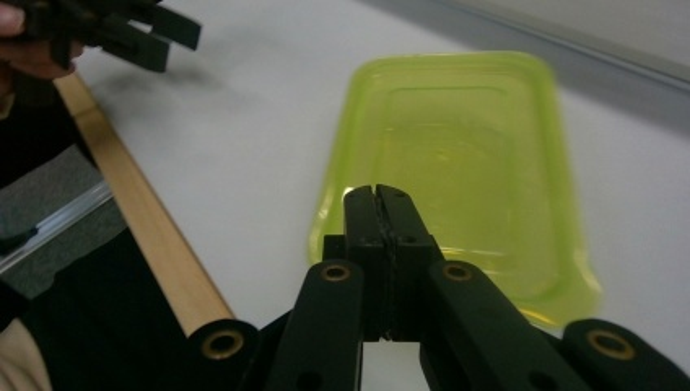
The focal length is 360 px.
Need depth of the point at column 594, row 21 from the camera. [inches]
10.2

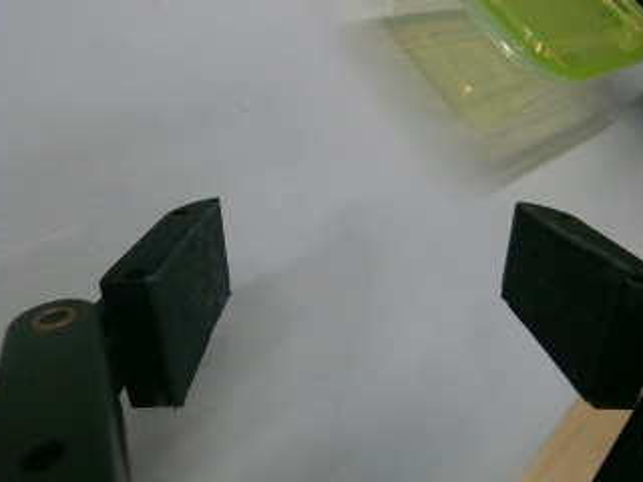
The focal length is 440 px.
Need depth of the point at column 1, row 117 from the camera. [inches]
5.2

